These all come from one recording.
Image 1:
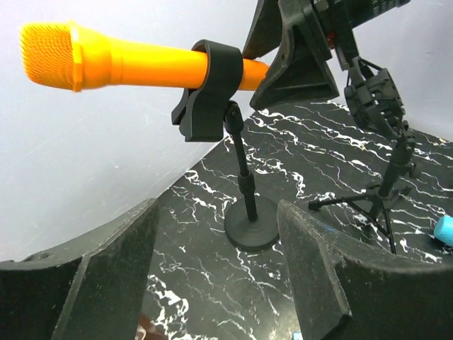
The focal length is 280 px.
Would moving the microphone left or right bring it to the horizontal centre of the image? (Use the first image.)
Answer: Right.
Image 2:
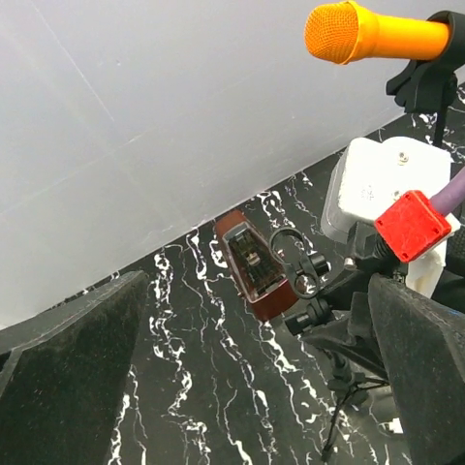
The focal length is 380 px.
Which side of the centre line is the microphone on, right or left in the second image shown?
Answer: Right.
